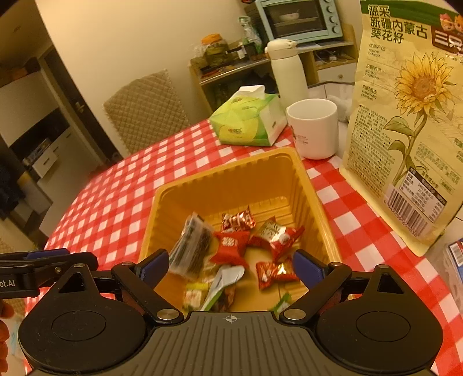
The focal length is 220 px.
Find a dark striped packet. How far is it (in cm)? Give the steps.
Location: (191, 246)
Edge pixels: (177, 240), (207, 252)
Span in pixels = √((207 − 177)² + (252 − 240)²) = 32 px
Physical span ≈ 4.3 cm
Depth = focal length × physical span ÷ span in pixels = 220 × 4.3 ÷ 32 = 29.6 cm
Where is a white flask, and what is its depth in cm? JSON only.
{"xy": [286, 69], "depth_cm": 38.7}
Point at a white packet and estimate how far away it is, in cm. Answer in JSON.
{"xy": [229, 278], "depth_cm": 22.4}
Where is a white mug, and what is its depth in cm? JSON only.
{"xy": [314, 127], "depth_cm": 29.3}
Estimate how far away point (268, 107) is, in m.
0.387
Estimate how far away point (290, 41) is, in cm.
35.1
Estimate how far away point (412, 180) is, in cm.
17.2
